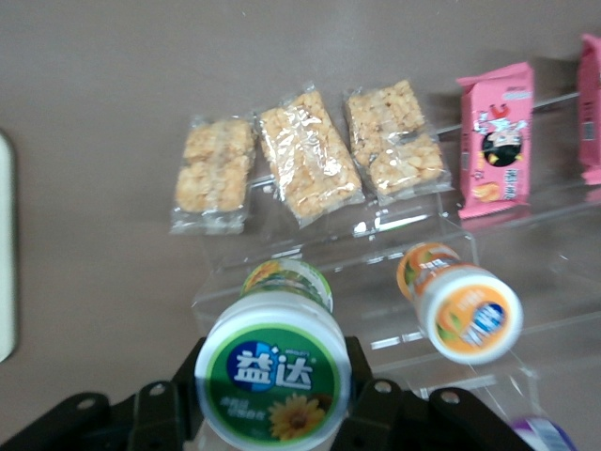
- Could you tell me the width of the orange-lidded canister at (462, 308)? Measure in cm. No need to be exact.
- It's about 5 cm across.
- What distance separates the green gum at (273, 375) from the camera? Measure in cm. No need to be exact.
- Its depth is about 12 cm.
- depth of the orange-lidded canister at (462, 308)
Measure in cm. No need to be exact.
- The orange-lidded canister at (462, 308) sits about 21 cm away.
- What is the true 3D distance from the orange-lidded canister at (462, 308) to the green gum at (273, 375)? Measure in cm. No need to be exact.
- About 13 cm apart.
